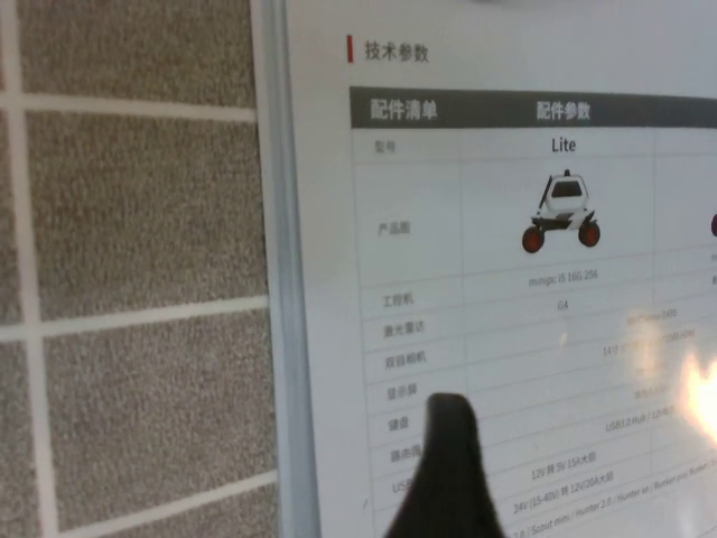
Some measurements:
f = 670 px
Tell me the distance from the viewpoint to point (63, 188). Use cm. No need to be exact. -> 13 centimeters, roughly.
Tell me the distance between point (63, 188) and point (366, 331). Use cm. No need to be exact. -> Estimated: 8 centimeters.
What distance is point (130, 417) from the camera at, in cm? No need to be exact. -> Estimated at 14 centimeters.
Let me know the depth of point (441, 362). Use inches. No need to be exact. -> Approximately 7 inches.
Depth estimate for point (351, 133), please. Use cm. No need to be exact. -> That's 16 centimeters.
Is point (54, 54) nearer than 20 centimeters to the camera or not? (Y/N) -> Y
